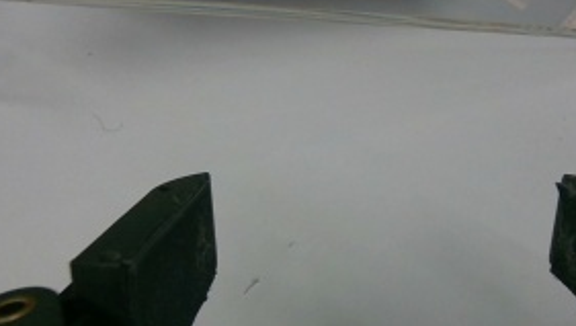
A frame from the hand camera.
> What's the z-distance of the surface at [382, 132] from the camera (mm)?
Around 185 mm
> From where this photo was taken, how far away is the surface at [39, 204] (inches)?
Around 7.0 in
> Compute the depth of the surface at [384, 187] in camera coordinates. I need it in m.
Around 0.168 m
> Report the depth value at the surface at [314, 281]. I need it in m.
Around 0.147 m
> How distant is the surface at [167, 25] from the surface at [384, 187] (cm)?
Around 15.0 cm
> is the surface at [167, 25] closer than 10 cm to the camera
No
